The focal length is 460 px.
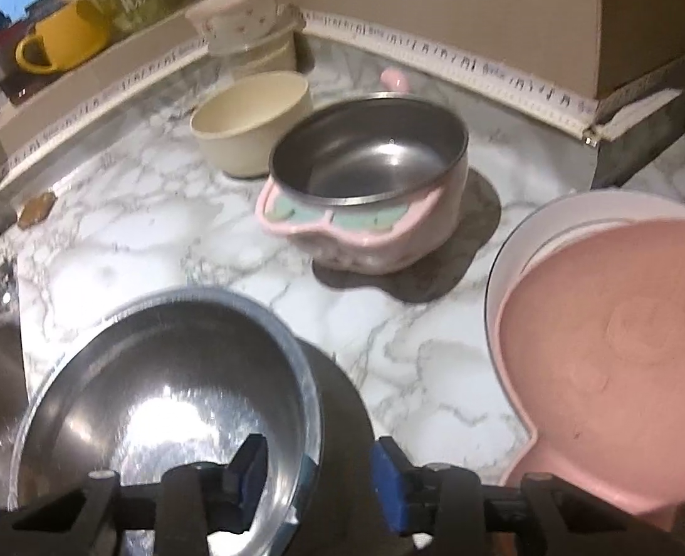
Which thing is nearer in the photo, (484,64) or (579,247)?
(579,247)

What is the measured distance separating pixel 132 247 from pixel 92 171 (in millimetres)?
225

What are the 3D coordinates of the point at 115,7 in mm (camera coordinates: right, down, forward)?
(-283, -363, 479)

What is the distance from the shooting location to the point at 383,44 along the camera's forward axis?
433 mm

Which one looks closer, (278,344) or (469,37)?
(278,344)

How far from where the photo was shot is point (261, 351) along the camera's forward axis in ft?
0.662

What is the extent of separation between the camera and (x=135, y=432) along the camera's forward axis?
215mm

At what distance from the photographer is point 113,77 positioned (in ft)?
1.734

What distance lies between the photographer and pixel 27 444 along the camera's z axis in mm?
181

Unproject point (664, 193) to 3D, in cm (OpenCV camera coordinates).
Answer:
(26.2, -7.8, 31.1)

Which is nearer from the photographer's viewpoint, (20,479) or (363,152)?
(20,479)

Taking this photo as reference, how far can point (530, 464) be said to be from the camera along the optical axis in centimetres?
16.4

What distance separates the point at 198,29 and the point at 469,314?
0.452 meters

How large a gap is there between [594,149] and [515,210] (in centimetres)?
7.7

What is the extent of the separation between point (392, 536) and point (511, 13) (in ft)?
1.140

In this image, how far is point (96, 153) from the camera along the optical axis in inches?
21.99

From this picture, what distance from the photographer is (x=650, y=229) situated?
23.2 centimetres

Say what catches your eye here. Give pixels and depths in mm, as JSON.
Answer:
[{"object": "large steel bowl", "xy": [172, 387], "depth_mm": 221}, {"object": "marble counter", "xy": [131, 237], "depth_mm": 413}]
